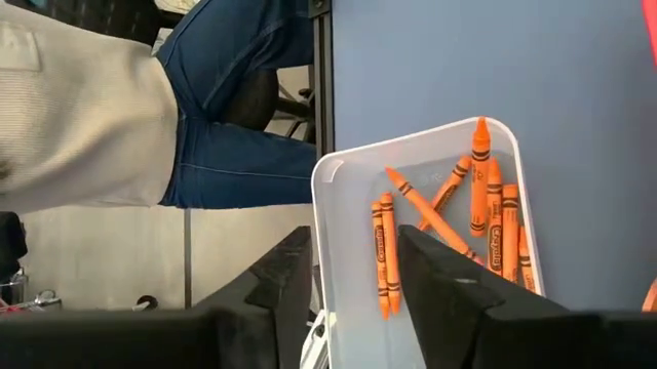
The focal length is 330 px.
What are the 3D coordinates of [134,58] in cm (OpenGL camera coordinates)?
(-36.0, 23.6, -62.6)

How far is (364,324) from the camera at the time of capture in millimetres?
246

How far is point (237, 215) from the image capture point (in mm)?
1611

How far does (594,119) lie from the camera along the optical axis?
0.619 ft

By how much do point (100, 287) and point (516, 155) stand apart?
329.1 cm

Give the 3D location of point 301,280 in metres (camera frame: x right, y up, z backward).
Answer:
(-0.005, -0.021, -0.073)

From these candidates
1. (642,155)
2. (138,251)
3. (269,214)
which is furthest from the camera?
(138,251)

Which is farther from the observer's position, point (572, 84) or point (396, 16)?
point (396, 16)

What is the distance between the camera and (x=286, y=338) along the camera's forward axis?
2.41 inches

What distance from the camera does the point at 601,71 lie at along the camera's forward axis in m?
0.187

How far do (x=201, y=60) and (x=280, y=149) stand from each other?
9.30 inches

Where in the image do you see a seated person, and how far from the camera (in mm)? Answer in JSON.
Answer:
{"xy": [154, 113], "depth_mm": 628}

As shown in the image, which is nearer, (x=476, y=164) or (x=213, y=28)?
(x=476, y=164)

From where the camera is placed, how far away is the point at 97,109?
554 mm

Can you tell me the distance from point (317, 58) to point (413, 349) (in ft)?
0.851

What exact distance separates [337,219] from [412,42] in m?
0.148

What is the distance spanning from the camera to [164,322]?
35mm

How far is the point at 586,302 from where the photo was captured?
19.0cm
